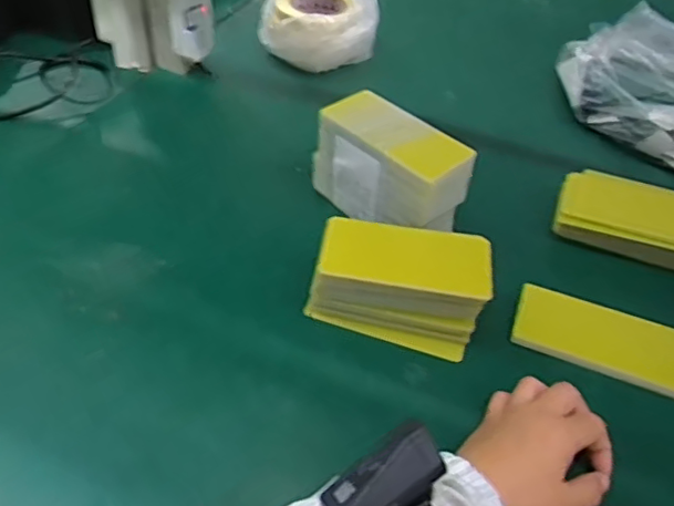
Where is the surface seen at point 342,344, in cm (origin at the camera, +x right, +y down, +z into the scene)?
(0.4, 7.5, 55.3)

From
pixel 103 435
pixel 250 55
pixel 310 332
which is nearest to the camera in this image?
pixel 103 435

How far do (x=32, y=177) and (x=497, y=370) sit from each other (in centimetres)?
52.0

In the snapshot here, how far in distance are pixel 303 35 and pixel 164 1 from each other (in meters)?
0.192

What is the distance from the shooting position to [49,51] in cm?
86.4

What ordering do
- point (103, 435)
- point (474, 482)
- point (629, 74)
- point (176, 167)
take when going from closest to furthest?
point (474, 482), point (103, 435), point (176, 167), point (629, 74)

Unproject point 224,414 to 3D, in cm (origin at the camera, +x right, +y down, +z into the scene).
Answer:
(-8.7, 12.2, 51.0)

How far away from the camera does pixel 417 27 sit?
3.339ft

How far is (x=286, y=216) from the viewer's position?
0.659m

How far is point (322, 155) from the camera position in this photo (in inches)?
25.63

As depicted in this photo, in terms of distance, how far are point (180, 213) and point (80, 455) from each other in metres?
0.248

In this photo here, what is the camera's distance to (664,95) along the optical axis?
2.450ft

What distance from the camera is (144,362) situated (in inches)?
21.47

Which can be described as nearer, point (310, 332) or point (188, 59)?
point (310, 332)

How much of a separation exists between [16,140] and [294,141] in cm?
32.8

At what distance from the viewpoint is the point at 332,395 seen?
0.523 m

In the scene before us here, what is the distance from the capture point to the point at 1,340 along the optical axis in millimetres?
554

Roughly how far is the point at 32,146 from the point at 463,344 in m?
0.530

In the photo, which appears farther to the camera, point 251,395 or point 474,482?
point 251,395

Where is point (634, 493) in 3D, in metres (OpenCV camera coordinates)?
(0.205, 0.163, 0.473)

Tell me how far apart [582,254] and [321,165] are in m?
0.273

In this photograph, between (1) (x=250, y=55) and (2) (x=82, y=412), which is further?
(1) (x=250, y=55)

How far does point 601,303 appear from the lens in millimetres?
583
